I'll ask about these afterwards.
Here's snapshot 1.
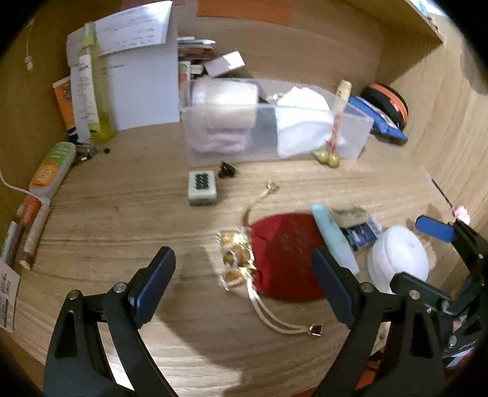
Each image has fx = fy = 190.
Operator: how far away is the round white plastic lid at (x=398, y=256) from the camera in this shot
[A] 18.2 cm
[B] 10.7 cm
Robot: B
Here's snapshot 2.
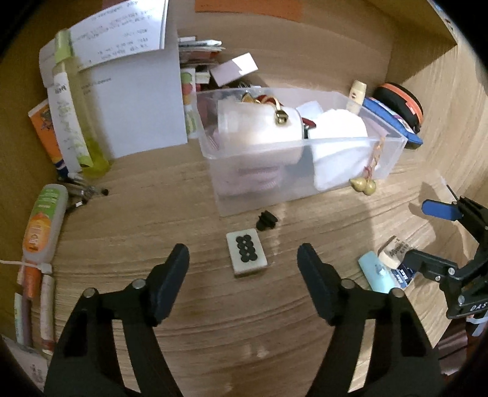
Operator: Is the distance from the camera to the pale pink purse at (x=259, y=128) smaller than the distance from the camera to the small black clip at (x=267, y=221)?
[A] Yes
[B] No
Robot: A
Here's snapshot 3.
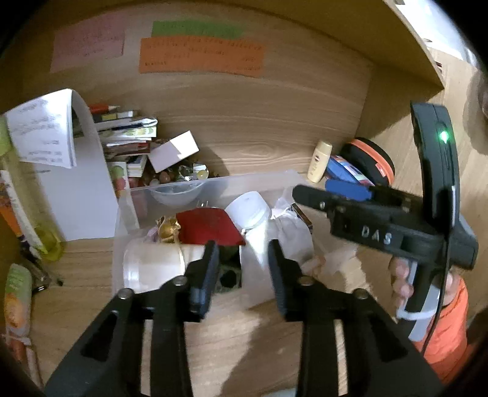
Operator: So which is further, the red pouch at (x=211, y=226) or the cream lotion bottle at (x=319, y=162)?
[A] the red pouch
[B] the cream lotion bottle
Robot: B
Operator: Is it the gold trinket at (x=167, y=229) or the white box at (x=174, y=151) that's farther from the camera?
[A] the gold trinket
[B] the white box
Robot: B
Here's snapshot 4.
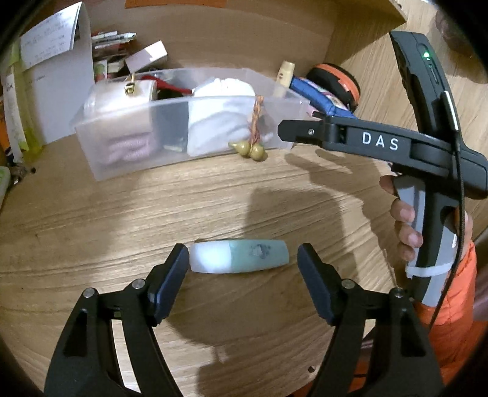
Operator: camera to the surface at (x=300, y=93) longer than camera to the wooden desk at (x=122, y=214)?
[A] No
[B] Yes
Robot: B
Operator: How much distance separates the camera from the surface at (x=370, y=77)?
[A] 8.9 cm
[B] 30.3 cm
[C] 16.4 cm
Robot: B
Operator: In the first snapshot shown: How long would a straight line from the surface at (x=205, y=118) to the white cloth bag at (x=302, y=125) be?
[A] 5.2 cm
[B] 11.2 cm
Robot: B
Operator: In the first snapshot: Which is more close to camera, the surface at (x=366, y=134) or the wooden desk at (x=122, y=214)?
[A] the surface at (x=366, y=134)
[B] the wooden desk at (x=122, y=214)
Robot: B
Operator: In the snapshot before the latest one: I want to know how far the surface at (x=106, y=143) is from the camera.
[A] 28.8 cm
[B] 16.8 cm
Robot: B
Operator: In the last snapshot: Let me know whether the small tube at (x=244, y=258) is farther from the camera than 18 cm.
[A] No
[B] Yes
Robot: A
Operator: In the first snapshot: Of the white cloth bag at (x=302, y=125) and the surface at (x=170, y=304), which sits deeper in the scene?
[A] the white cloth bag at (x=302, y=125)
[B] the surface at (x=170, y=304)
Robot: A
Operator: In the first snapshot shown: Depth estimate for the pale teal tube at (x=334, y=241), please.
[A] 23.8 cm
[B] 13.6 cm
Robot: B
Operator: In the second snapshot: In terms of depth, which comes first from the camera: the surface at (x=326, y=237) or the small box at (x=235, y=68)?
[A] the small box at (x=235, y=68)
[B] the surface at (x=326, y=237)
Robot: B
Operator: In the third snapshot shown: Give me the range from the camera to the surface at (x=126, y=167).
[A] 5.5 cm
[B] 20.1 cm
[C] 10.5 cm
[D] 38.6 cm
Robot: B
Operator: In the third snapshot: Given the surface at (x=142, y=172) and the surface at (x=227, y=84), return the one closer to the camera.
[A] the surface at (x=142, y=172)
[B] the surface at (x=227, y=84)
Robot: A
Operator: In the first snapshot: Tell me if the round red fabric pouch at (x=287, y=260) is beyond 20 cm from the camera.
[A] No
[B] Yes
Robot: A
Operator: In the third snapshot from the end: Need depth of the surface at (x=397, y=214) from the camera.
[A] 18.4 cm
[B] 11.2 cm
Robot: A
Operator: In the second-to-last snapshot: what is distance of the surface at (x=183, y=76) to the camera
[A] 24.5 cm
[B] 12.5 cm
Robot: A
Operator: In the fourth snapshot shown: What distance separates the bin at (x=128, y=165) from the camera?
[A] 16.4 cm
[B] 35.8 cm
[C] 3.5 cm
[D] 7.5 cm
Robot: A
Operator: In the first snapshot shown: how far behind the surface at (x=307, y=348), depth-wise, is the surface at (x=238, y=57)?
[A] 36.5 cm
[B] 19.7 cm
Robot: B
